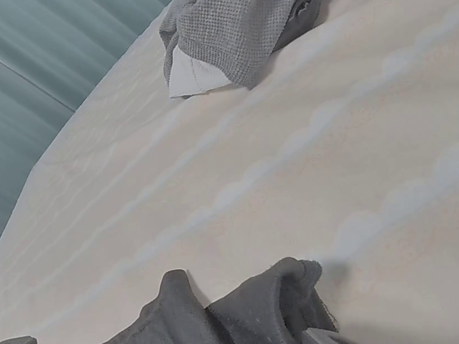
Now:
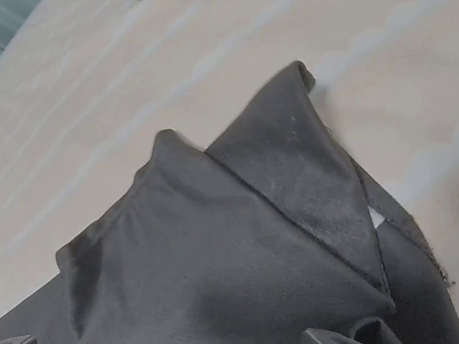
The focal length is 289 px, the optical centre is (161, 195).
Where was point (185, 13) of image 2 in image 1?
[218, 126]
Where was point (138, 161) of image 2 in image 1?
[147, 295]
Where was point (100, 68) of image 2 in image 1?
[137, 170]
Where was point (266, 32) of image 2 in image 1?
[293, 168]
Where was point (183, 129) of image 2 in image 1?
[195, 271]
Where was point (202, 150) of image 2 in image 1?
[204, 305]
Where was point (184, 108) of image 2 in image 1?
[201, 246]
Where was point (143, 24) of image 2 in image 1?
[179, 130]
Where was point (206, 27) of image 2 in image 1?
[234, 149]
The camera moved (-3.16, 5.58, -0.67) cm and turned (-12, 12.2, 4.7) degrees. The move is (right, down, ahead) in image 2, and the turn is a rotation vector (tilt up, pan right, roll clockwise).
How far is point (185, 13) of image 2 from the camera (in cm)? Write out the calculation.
Match in image 1: (218, 126)
Lens distortion: too large to triangulate
Depth by eye ≈ 24.3 cm
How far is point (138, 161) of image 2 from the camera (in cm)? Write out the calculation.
Match in image 1: (147, 295)
Lens distortion: small
Corrected for the turn = (147, 295) rotated by (12, -12.2, -4.7) degrees = (92, 236)
Shift in y = 236 - 161 = 75 px
Pixels from centre = 236 - 195 = 41 px
Depth = (focal length * move down - pixels from centre * move ahead) / shift = (289 * 5.58 - 41 * (-0.67)) / 75 = (1612.62 - (-27.47)) / 75 = 1640.09 / 75 = 21.9 cm
